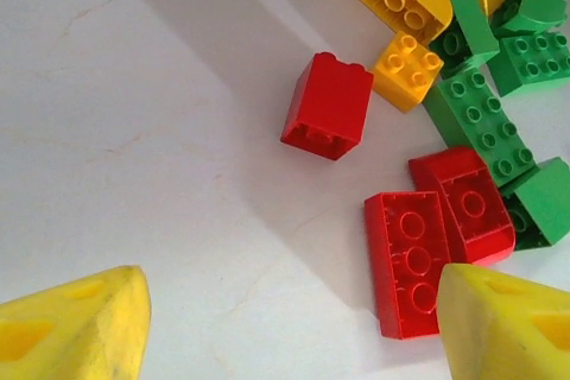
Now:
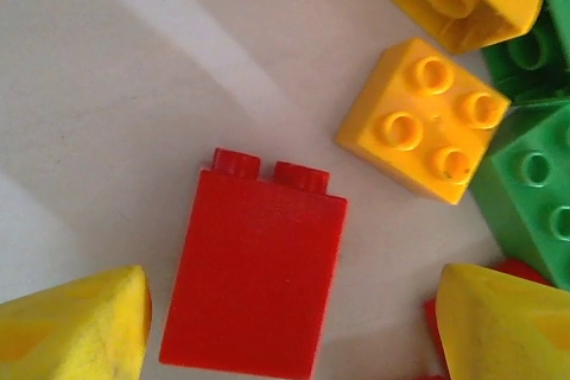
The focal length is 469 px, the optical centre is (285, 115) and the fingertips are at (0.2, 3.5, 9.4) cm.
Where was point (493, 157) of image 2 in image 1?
[437, 84]
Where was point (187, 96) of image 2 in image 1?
[294, 50]
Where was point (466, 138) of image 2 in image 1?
[424, 72]
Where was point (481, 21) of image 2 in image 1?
[429, 28]
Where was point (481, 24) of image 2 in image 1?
[429, 29]
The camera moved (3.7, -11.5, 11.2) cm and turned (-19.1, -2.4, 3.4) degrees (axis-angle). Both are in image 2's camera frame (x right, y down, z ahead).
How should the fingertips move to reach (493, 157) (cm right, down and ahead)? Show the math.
Match in image 1: (437, 84)
Lens distortion: small
Without the rotation = (437, 84) rotated by (19.1, 2.4, -3.4) degrees = (466, -96)
Shift in y = -96 - 157 = -253 px
Pixels from centre = -96 - 115 = -211 px
Depth = (focal length × move down - pixels from centre × move ahead) / shift = (469 × (-11.5) - (-211) × 11.2) / (-253) = (-5393.5 - (-2363.2)) / (-253) = -3030.3 / (-253) = 12.0 cm
Right of the camera = (x - centre x) × depth / focal length = (493 - 285) × 12.0 / 469 = 5.3 cm
Down from the camera = (y - centre y) × depth / focal length = (157 - 115) × 12.0 / 469 = 1.1 cm
Offset = (right, down, depth) - fingertips = (5.3, 1.1, 12.0) - (0.2, 3.5, 9.4) = (5.1, -2.4, 2.6) cm
Would closing now pinch that exact spot? no
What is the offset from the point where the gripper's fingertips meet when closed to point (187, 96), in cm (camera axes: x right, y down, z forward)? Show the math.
Match in image 1: (294, 50)
Lens distortion: small
Without the rotation = (294, 50) rotated by (19.1, 2.4, -3.4) degrees = (307, -125)
Shift in y = -125 - 96 = -221 px
Pixels from centre = -125 - 115 = -240 px
Depth = (focal length × move down - pixels from centre × move ahead) / shift = (469 × (-11.5) - (-240) × 11.2) / (-221) = (-5393.5 - (-2688)) / (-221) = -2705.5 / (-221) = 12.2 cm
Right of the camera = (x - centre x) × depth / focal length = (187 - 285) × 12.2 / 469 = -2.5 cm
Down from the camera = (y - centre y) × depth / focal length = (96 - 115) × 12.2 / 469 = -0.5 cm
Offset = (right, down, depth) - fingertips = (-2.5, -0.5, 12.2) - (0.2, 3.5, 9.4) = (-2.7, -4.0, 2.8) cm
Would closing now pinch that exact spot? no
